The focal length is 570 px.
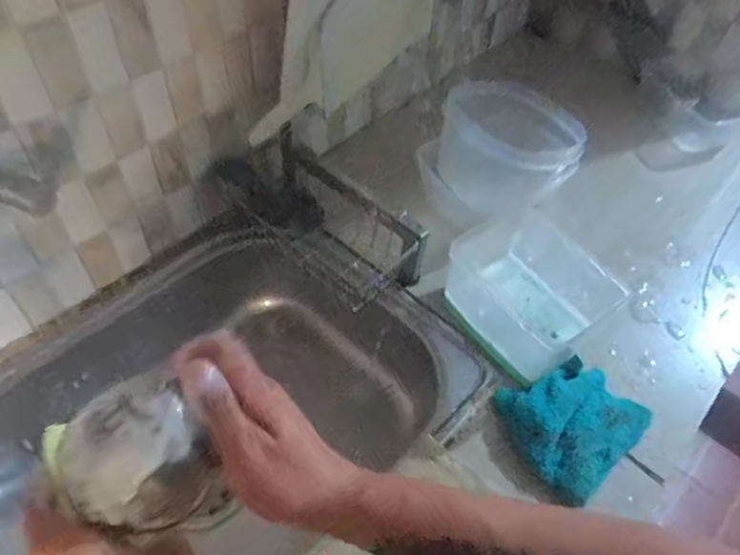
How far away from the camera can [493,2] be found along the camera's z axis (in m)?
1.016

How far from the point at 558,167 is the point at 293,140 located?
34.9 centimetres

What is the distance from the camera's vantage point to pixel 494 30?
105.2 centimetres

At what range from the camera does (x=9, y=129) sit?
48.9 centimetres

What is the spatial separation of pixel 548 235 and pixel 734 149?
542 millimetres

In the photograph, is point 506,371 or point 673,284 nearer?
point 506,371

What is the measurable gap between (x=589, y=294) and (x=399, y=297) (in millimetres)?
221

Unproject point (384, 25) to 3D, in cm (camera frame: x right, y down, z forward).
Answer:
(1.9, -32.0, 72.0)

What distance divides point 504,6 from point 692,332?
67.6 cm

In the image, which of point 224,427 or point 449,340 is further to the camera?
point 449,340

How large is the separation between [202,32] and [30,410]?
17.77 inches

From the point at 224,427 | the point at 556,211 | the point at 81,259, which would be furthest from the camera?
the point at 556,211

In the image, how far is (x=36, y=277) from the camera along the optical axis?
1.936 feet

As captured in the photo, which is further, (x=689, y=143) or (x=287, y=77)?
(x=689, y=143)

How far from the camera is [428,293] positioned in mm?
764

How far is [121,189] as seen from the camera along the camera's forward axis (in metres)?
0.610

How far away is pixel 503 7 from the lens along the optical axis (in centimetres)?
103.4

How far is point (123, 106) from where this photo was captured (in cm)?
56.0

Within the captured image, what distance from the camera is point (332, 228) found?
737mm

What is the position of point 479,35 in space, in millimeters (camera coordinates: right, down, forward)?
(203, -448, 1053)

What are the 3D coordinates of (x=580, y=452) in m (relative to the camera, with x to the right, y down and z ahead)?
(0.206, 0.171, 0.555)

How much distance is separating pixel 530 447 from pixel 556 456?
0.082ft

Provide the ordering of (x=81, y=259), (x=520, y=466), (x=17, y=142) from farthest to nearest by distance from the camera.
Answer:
(x=81, y=259) → (x=520, y=466) → (x=17, y=142)
